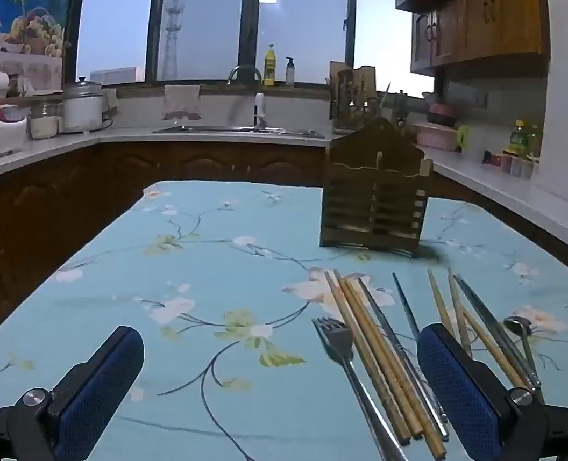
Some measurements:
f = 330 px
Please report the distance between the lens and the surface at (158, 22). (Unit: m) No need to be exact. It's about 1.80 metres away.
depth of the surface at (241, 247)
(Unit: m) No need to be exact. The camera is 0.43 metres from the surface at (241, 247).
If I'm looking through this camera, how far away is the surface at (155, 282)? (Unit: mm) Somewhere near 332 millimetres.
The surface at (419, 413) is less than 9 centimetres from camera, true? No
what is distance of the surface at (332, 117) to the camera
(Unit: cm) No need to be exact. About 172 centimetres from the camera.
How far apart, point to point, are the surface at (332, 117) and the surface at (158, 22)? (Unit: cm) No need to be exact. That's roughly 135 centimetres.
